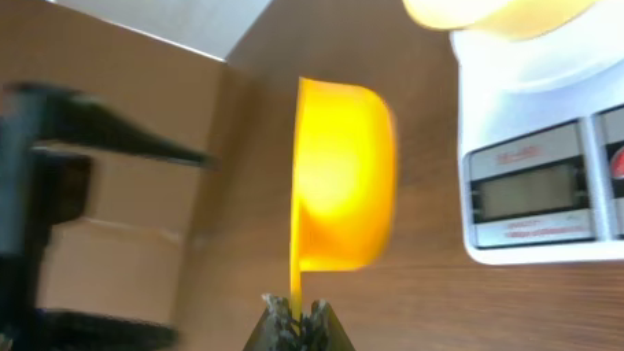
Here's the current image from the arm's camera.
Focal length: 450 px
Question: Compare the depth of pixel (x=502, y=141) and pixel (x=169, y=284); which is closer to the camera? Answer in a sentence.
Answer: Of pixel (x=502, y=141) and pixel (x=169, y=284), nearest the camera position is pixel (x=502, y=141).

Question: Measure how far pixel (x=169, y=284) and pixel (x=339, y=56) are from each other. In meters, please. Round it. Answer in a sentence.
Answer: The distance of pixel (x=169, y=284) from pixel (x=339, y=56) is about 0.60 m.

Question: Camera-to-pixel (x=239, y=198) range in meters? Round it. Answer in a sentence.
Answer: The image puts pixel (x=239, y=198) at a depth of 0.67 m.

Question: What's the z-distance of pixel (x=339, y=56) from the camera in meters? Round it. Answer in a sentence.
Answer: The estimated depth of pixel (x=339, y=56) from the camera is 0.49 m.

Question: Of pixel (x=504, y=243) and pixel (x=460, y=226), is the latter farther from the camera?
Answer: yep

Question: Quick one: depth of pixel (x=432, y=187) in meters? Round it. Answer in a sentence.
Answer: The camera is separated from pixel (x=432, y=187) by 0.31 m.

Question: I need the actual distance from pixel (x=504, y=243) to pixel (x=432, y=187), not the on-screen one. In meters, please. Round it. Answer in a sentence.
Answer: Going straight from pixel (x=504, y=243) to pixel (x=432, y=187) covers 0.09 m.

